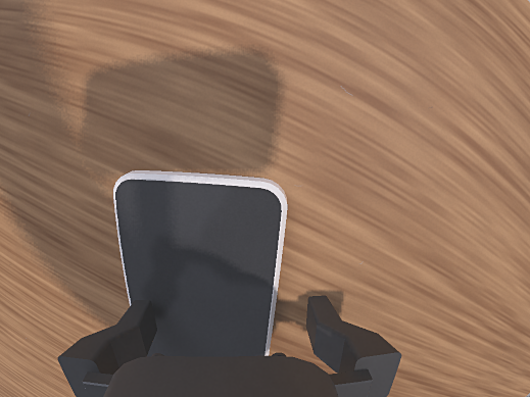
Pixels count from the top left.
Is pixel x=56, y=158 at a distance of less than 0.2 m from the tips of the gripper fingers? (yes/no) yes
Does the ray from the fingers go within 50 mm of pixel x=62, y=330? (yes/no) no
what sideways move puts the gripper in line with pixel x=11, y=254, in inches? left 5 in
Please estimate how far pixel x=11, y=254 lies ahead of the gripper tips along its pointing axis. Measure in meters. 0.02 m
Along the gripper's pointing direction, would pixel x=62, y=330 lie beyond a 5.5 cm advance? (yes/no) no
